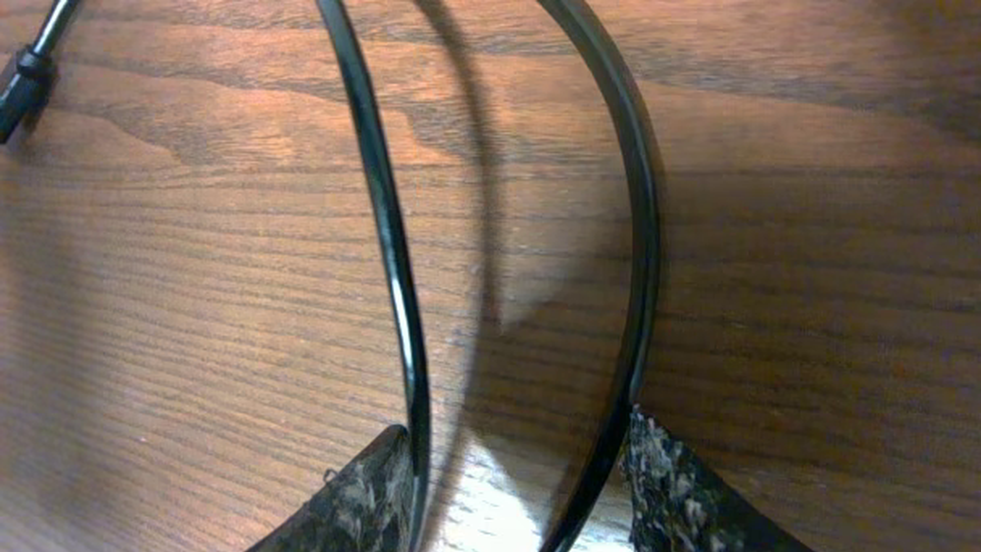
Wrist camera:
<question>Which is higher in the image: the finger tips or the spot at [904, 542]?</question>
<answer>The finger tips</answer>
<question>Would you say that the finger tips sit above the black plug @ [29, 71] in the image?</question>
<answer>No</answer>
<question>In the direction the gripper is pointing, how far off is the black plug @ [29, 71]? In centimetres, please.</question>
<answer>Approximately 10.2 centimetres</answer>
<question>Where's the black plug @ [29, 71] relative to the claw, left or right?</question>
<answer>Left</answer>
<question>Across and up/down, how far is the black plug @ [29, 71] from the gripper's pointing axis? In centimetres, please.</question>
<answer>Left 15.0 centimetres and up 6.5 centimetres</answer>
